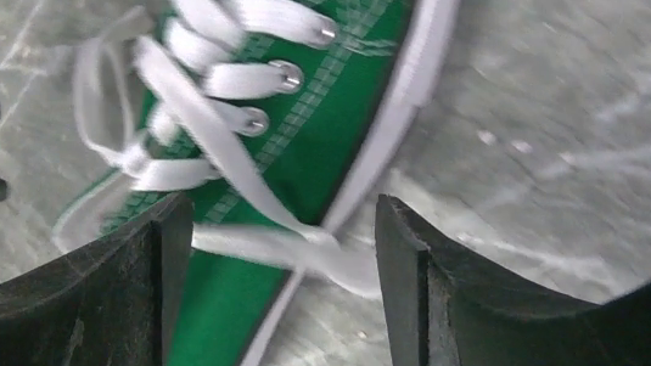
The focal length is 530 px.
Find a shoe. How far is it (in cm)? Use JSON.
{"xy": [287, 61], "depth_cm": 15.2}
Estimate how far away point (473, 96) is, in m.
0.167
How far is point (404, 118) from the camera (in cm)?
16.2
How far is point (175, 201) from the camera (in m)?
0.140
